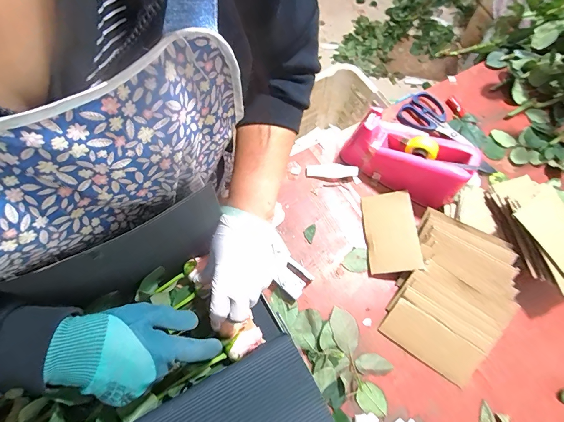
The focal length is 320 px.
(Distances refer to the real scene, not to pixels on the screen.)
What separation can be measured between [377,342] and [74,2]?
1.687ft

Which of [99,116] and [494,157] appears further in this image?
[494,157]

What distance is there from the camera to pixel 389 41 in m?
1.773

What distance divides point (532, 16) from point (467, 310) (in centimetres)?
162.5

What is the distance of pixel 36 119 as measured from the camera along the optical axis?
0.180m

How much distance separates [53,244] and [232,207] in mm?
181

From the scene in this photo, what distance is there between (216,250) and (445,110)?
0.548 metres

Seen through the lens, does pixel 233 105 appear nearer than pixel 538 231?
Yes

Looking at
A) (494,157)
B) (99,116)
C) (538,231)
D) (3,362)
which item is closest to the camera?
(99,116)

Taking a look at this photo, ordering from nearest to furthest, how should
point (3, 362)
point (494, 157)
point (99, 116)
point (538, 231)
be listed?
point (99, 116) → point (3, 362) → point (538, 231) → point (494, 157)

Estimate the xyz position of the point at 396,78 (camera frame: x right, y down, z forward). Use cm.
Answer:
(59.0, -68.3, 168.2)

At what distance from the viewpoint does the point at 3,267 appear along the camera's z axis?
0.237 m

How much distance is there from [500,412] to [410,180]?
1.195 ft

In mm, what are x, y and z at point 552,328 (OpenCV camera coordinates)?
(422, 184, 504)

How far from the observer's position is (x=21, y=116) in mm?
175

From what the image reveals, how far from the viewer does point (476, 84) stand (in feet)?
2.322

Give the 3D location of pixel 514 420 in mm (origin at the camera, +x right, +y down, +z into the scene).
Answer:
(330, 298, 453)

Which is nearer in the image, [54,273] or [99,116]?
[99,116]

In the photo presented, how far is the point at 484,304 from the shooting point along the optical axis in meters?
0.479

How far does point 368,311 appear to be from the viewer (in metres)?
0.505

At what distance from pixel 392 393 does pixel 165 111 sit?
0.478m

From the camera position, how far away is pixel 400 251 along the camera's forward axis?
1.687 ft

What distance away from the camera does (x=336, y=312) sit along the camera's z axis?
49.8 cm
